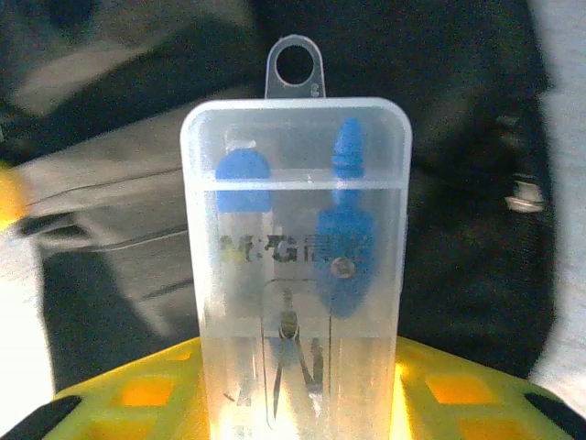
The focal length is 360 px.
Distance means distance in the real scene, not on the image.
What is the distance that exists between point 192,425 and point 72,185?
0.570 ft

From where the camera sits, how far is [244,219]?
0.209 feet

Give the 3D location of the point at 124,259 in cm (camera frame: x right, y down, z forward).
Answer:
(-10.3, 2.2, 21.5)

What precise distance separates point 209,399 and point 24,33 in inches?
8.40

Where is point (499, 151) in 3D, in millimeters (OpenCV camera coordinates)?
(82, -29, 143)

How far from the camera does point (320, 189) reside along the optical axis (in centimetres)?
6.1

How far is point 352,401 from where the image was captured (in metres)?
0.070

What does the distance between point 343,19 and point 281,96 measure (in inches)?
3.67

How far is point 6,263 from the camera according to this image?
1.074 feet

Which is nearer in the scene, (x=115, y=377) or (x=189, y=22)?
(x=115, y=377)

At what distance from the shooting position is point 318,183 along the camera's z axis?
6.1 centimetres

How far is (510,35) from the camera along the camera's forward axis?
13.5 centimetres

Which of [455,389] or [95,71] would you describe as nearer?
[455,389]

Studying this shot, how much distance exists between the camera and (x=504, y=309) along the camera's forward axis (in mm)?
146

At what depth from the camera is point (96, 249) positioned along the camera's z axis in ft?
0.744

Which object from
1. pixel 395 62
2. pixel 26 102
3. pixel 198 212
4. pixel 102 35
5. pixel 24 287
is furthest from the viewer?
pixel 24 287
